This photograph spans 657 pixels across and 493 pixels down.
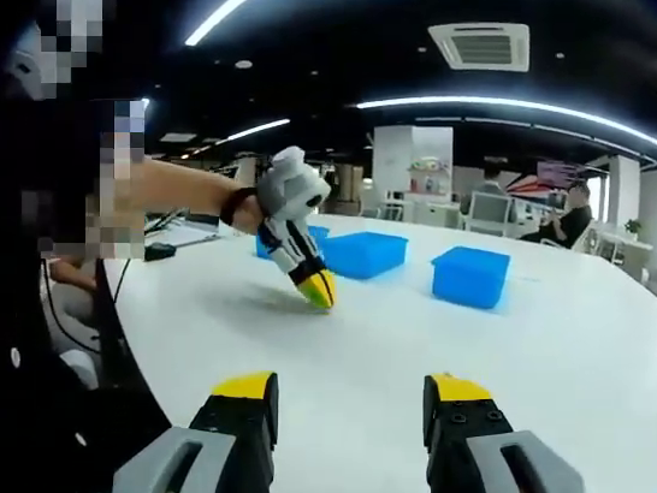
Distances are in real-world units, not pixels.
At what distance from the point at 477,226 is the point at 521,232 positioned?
2.067 ft

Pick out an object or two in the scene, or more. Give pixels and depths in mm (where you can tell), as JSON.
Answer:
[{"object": "blue bins", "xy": [368, 255], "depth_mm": 444}, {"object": "table", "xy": [561, 364]}]

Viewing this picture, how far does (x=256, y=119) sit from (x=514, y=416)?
17.268 ft

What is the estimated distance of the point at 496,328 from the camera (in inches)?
10.26

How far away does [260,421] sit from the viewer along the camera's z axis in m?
0.064

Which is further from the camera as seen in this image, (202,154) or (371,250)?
(202,154)

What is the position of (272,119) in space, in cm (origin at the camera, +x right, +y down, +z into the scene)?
(-111.8, -245.1, 439.6)

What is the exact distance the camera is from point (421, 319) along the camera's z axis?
0.990 ft

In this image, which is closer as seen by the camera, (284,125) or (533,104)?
(533,104)

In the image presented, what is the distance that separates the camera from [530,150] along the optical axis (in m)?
3.478

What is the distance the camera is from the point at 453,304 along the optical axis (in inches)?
13.24

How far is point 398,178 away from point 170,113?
14.806 ft

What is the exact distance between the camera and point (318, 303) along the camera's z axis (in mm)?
312

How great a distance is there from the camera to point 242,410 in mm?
68

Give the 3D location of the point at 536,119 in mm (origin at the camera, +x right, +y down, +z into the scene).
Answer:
(3684, -2401, 3007)

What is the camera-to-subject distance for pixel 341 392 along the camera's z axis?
0.185 metres

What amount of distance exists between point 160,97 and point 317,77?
2.642m

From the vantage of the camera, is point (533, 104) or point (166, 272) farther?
point (533, 104)
